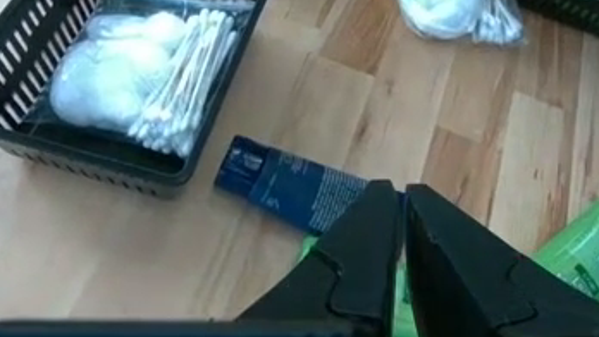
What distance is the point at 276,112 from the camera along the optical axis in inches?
12.85

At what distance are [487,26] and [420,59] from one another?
5.7 centimetres

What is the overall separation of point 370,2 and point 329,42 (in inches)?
1.93

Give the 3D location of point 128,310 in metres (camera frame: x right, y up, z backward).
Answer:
(-0.077, -0.064, -0.268)

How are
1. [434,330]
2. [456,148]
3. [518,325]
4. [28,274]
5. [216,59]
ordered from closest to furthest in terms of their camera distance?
1. [518,325]
2. [434,330]
3. [28,274]
4. [216,59]
5. [456,148]

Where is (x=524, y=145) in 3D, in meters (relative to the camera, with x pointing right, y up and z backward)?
(0.140, 0.014, -0.335)

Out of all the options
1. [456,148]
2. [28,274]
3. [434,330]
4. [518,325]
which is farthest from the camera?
[456,148]

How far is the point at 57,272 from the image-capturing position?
272 millimetres

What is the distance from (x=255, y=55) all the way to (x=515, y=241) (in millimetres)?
188

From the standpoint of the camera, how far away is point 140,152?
0.976 ft

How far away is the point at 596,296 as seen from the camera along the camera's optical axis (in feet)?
0.892

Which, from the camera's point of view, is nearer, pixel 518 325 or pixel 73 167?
pixel 518 325

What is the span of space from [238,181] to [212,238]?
32 millimetres

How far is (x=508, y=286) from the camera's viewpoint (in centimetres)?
6.5

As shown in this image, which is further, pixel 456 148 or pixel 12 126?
pixel 456 148

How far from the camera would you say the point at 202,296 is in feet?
0.898

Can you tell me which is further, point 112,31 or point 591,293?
point 112,31

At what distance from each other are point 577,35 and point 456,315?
38.2 centimetres

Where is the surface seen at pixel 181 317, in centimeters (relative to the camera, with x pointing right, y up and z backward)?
(-5.3, -6.8, -26.9)

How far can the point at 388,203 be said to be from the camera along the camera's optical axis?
9.3cm

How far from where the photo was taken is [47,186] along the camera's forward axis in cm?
29.0

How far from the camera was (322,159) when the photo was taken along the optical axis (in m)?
0.316

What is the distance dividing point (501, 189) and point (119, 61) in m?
0.225
